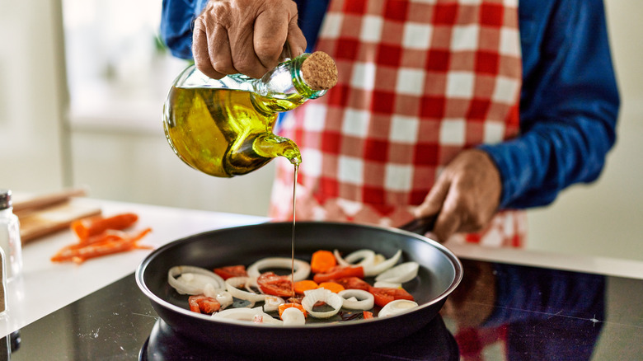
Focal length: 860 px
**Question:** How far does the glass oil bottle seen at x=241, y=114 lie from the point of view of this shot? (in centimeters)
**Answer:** 72.3cm

